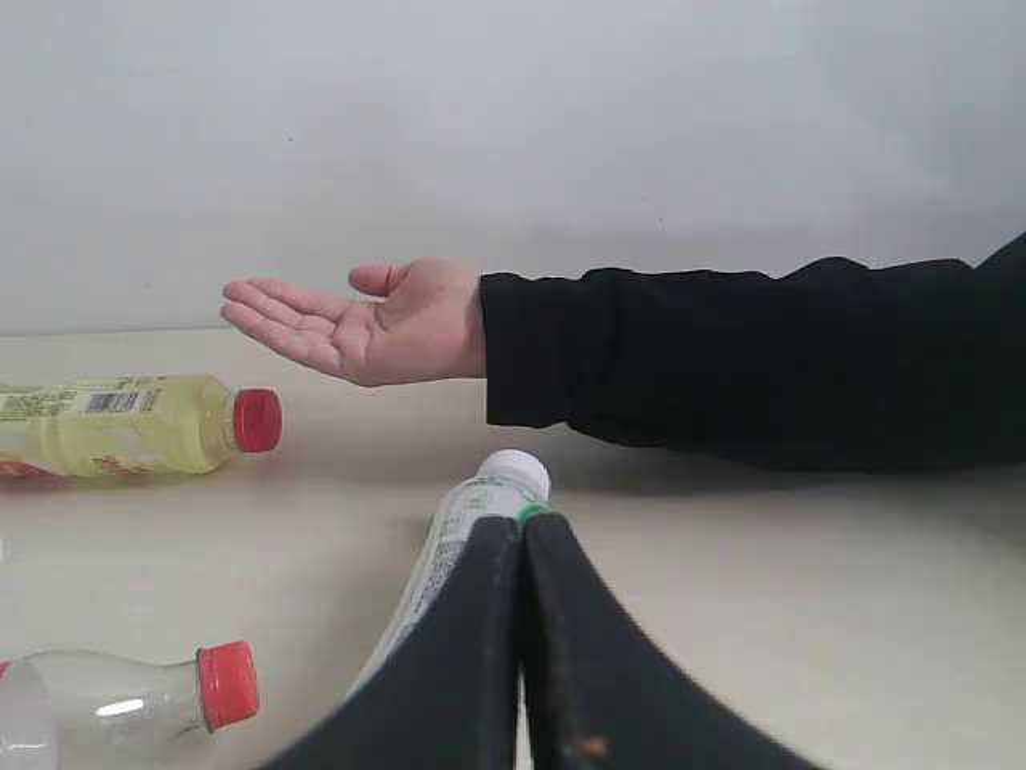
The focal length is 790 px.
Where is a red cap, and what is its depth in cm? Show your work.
Location: (226, 666)
Edge pixels: (220, 645), (236, 722)
Size in the image = sqrt((236 - 220)^2 + (722 - 645)^2) = 79 px
Actual size: about 2.8 cm
Distance from the camera = focal length * actual size / size in the image = 790 * 2.8 / 79 = 28.0 cm
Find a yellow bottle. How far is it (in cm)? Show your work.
Location: (125, 424)
Edge pixels: (139, 377), (141, 471)
Size in the image = sqrt((141 - 139)^2 + (471 - 377)^2) = 94 px
Actual size: about 5.9 cm
Distance from the camera = focal length * actual size / size in the image = 790 * 5.9 / 94 = 49.6 cm
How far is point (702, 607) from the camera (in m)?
0.39
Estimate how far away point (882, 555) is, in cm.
41.2
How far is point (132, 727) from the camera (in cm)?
29.0
